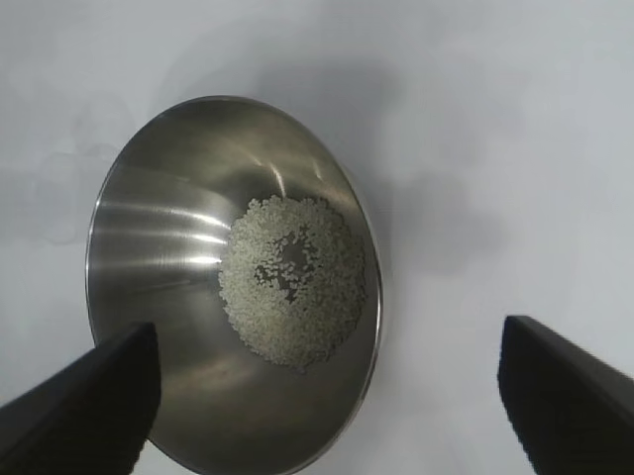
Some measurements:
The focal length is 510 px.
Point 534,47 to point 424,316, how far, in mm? 173
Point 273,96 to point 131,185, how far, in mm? 126
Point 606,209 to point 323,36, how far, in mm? 216
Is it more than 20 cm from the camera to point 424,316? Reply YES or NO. YES
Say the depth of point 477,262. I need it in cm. 30.5
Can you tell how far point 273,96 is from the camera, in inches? 14.9
